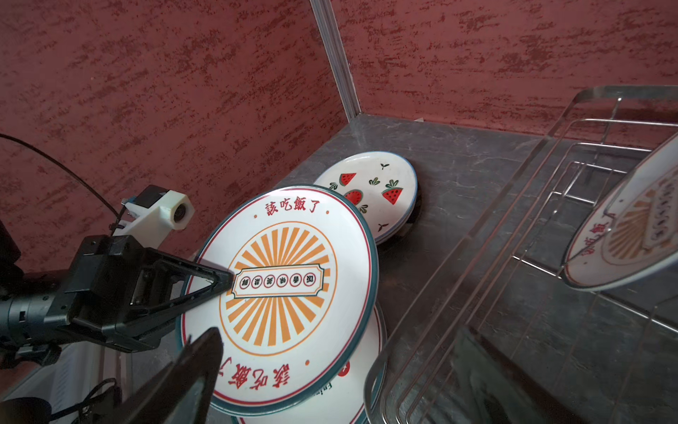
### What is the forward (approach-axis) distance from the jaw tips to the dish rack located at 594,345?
3 inches.

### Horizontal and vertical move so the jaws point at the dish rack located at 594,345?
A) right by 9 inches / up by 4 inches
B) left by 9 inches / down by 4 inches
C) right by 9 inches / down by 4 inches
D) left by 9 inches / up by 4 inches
C

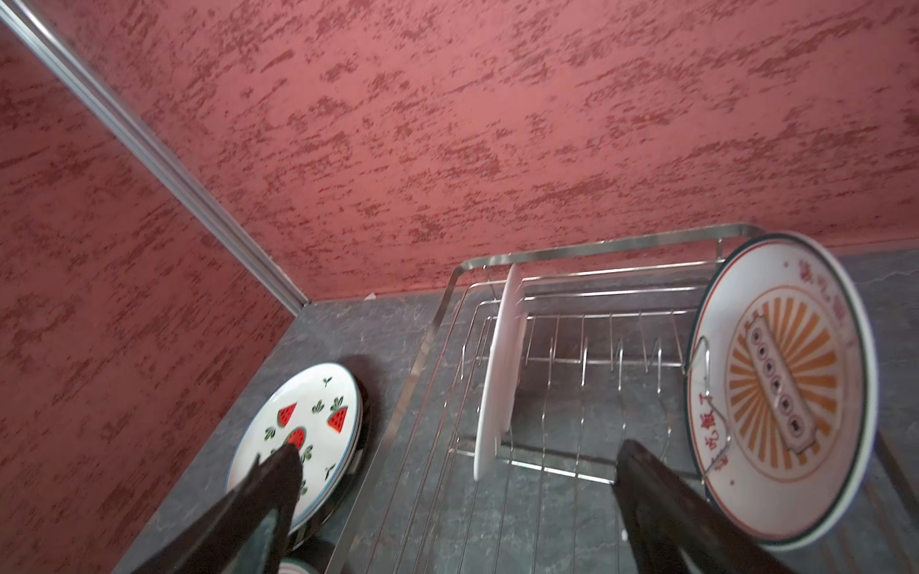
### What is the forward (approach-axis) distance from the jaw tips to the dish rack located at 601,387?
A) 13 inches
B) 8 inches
B

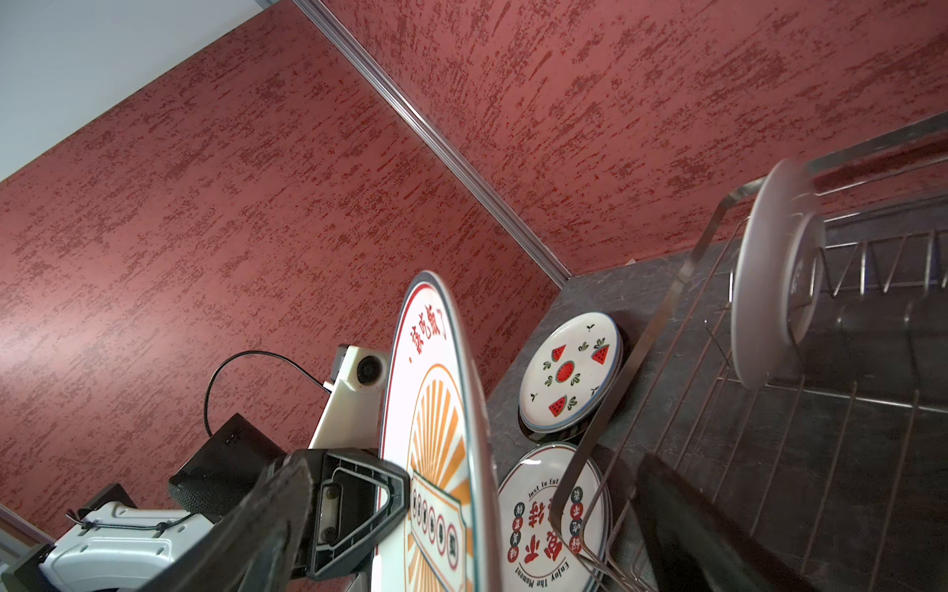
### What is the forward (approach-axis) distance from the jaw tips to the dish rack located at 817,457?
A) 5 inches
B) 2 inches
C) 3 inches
A

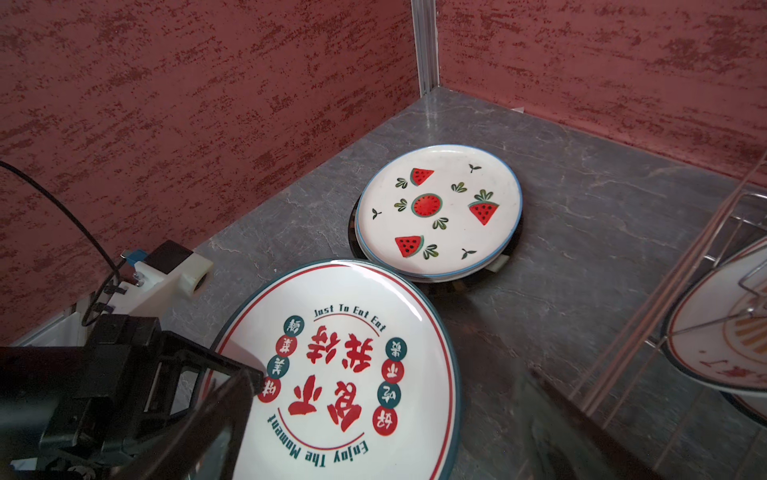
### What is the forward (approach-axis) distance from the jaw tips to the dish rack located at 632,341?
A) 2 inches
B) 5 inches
B

